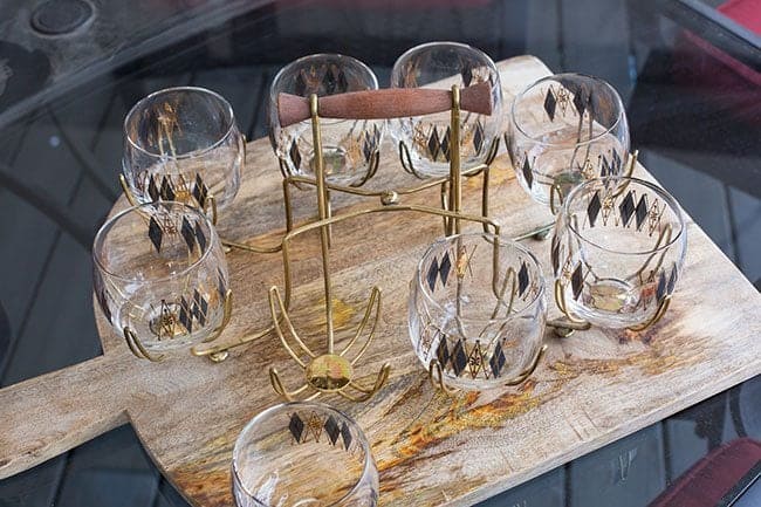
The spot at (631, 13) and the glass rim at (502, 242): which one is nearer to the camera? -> the glass rim at (502, 242)
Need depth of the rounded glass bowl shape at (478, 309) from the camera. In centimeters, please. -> approx. 108.6 centimeters
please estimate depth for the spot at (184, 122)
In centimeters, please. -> approx. 116.3 centimeters
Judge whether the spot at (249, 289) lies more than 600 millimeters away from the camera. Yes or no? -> yes
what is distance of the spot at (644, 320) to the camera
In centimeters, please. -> approx. 107.1 centimeters
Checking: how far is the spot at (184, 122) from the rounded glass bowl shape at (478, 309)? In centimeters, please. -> approx. 21.6 centimeters
